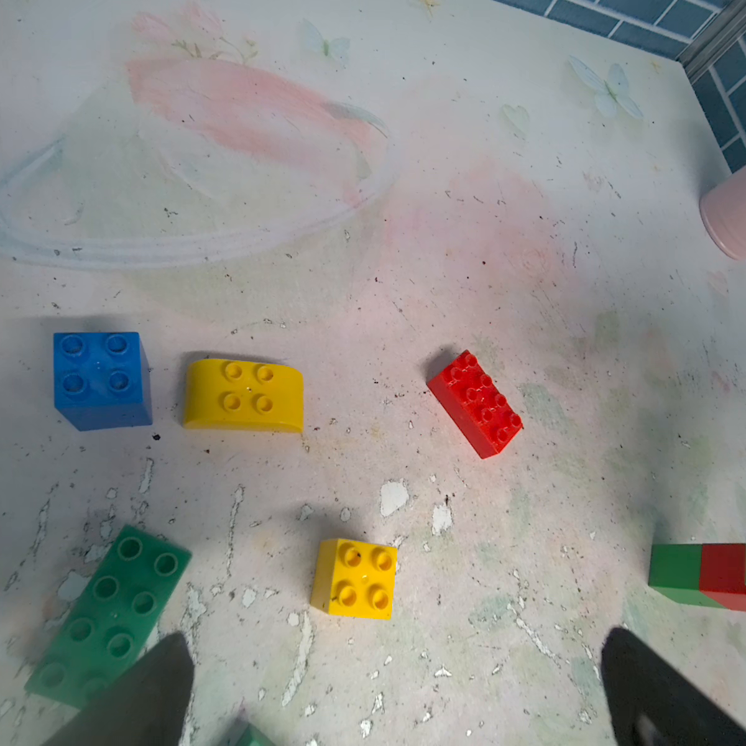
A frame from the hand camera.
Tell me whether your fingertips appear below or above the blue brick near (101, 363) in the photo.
In the photo, the fingertips are below the blue brick near (101, 363).

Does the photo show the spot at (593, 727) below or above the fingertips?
In the photo, the spot at (593, 727) is below the fingertips.

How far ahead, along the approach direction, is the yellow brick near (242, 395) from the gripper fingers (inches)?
About 5.4 in, forward only.

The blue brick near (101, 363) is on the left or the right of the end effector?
Confirmed: left.

